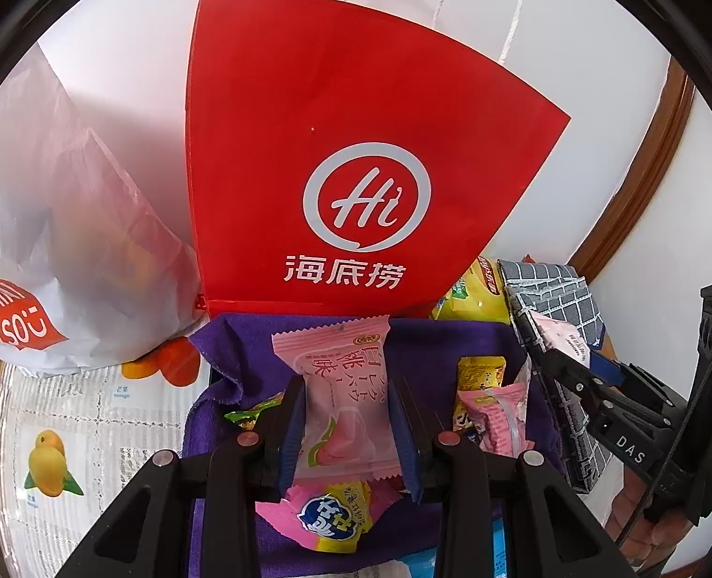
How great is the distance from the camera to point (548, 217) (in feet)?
1.346

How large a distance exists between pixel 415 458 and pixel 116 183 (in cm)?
23.1

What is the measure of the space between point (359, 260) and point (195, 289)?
0.516 feet

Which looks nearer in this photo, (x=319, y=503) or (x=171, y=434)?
(x=319, y=503)

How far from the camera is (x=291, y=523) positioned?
12.3cm

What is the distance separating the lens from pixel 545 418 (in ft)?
0.796

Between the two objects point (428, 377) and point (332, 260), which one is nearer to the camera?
point (332, 260)

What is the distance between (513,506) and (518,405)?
9.45 inches

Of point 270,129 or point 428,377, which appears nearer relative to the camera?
point 270,129

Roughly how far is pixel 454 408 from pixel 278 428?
230 millimetres

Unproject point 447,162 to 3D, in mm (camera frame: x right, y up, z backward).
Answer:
(58, 81, -163)

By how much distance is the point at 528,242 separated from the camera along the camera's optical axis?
445 millimetres

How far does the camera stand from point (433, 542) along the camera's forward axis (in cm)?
14.3

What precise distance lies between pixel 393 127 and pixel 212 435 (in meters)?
0.224

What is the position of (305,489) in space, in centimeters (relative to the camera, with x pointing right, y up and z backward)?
(-2.7, -10.8, -12.7)

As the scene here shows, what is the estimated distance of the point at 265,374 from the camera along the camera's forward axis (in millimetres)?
234

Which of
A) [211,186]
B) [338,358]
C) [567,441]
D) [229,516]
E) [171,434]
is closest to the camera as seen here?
[229,516]

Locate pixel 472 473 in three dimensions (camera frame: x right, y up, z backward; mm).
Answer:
(30, -46, -58)

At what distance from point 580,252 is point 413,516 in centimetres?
62.1

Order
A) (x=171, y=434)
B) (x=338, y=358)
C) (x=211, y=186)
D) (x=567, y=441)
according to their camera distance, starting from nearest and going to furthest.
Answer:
(x=338, y=358) < (x=211, y=186) < (x=171, y=434) < (x=567, y=441)

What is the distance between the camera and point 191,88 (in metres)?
0.097

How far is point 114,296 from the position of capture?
14.4 centimetres

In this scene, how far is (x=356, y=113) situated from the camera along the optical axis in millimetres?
133
